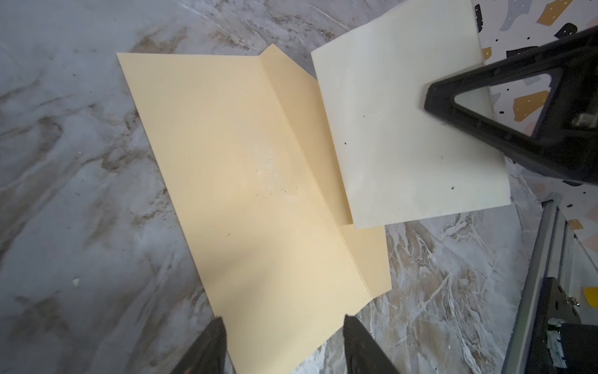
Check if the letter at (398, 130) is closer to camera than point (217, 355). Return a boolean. False
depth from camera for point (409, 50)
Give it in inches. Roughly 6.1 in from the viewpoint.
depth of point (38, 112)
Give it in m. 0.117 m or so.
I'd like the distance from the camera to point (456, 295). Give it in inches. Somewhere near 9.2 in.
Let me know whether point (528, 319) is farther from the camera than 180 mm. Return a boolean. True
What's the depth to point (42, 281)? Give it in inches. The depth is 3.7 in.
